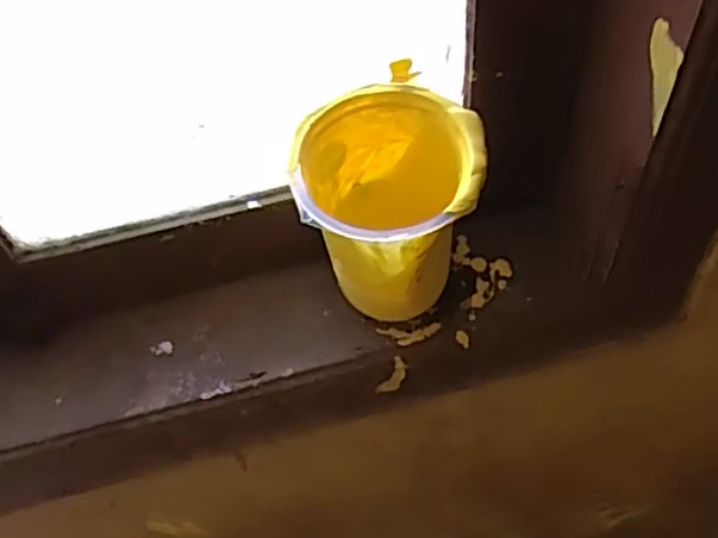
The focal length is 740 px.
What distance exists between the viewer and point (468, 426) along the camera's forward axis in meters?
0.529

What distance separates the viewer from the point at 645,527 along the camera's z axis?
106.8cm

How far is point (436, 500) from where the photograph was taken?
685mm

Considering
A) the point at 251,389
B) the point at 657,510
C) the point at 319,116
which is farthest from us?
the point at 657,510

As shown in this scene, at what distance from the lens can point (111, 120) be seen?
0.423 m

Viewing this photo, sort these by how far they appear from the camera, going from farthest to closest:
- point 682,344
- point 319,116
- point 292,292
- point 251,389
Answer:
point 682,344 → point 292,292 → point 251,389 → point 319,116

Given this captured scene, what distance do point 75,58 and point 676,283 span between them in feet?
1.191

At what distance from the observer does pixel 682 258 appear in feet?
1.367

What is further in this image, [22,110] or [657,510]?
[657,510]

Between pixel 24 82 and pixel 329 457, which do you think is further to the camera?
pixel 329 457

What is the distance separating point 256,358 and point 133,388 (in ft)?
0.253

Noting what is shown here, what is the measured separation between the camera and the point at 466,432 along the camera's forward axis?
1.766 feet

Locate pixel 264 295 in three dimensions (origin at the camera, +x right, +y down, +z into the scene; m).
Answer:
(-0.061, 0.017, 0.479)

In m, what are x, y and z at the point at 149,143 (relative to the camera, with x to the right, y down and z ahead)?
(-0.125, -0.075, 0.441)

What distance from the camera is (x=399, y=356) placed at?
1.429 ft

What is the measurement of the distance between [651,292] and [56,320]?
371 millimetres

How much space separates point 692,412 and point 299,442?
1.159m

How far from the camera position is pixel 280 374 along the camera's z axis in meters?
0.423

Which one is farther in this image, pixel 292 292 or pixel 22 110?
pixel 292 292

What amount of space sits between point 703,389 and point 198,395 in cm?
124.9

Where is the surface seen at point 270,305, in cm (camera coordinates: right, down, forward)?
(-5.6, 2.3, 47.0)

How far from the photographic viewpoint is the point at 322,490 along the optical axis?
58.2cm

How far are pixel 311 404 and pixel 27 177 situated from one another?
206 millimetres
